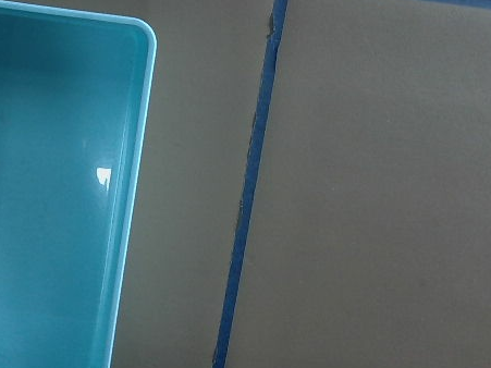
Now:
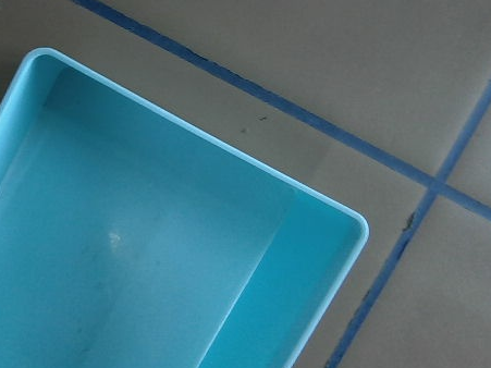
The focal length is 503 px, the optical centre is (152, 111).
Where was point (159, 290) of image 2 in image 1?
[38, 187]
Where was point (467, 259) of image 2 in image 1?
[350, 43]
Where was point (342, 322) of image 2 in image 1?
[240, 156]
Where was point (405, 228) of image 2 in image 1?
[269, 33]
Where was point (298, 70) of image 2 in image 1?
out of view
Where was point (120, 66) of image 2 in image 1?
out of view
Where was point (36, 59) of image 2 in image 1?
out of view
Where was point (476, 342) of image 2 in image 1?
[394, 128]
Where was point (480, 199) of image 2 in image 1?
out of view
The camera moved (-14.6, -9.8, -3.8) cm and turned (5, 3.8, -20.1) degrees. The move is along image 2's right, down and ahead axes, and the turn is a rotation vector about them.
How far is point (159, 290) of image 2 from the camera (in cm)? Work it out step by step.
Match in image 1: (38, 187)
Lens distortion: small
With the camera's turn undone = (38, 187) rotated by (-5, -3.8, 20.1) degrees = (-27, 182)
Shift in x = -27 − 159 = -186 px
Pixels from centre = -27 − 152 = -179 px
Depth = (focal length × move right − pixels from centre × move ahead) ÷ shift = (503 × (-14.6) − (-179) × (-3.8)) ÷ (-186) = (-7343.8 − 680.2) ÷ (-186) = -8024 ÷ (-186) = 43.1 cm
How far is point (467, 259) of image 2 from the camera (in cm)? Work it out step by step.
Match in image 1: (350, 43)
Lens distortion: small
With the camera's turn undone = (350, 43) rotated by (-5, -3.8, 20.1) degrees = (316, 152)
Shift in x = 316 − 467 = -151 px
Pixels from centre = 316 − 152 = 164 px
Depth = (focal length × move right − pixels from centre × move ahead) ÷ shift = (503 × (-14.6) − 164 × (-3.8)) ÷ (-151) = (-7343.8 − (-623.2)) ÷ (-151) = -6720.6 ÷ (-151) = 44.5 cm
